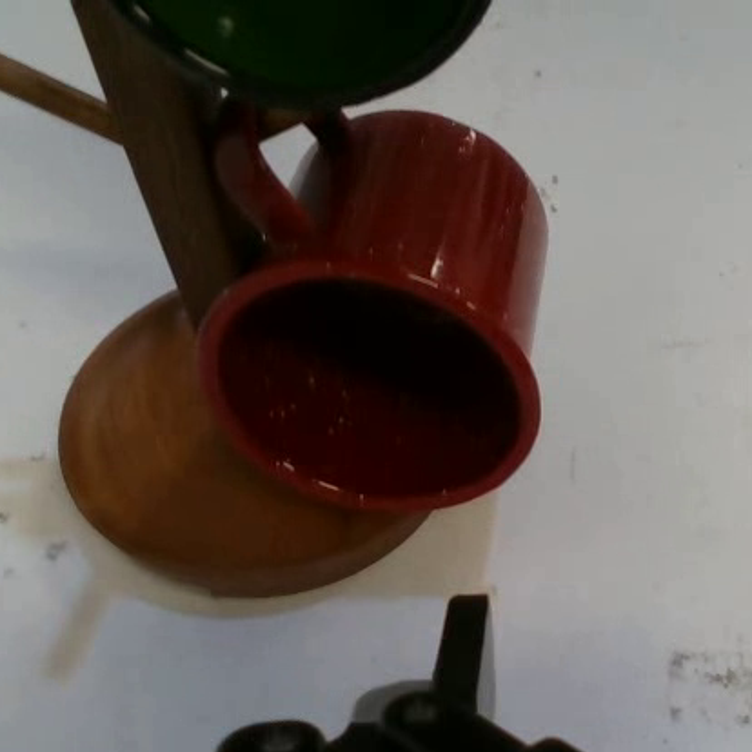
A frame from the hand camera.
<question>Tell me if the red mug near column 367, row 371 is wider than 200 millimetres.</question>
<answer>No.</answer>
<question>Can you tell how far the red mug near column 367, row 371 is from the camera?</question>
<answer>380 millimetres.</answer>
